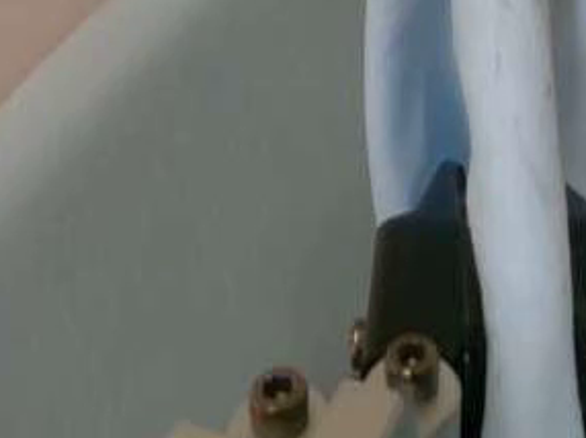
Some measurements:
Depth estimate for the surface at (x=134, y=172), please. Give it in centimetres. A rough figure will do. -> 59
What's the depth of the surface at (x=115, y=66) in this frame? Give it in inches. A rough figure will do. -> 23
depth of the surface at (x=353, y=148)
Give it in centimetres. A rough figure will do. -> 69
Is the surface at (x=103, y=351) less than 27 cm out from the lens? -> No
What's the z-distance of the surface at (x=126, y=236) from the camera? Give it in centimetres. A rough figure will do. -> 59
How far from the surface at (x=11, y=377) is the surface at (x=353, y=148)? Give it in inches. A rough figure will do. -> 13
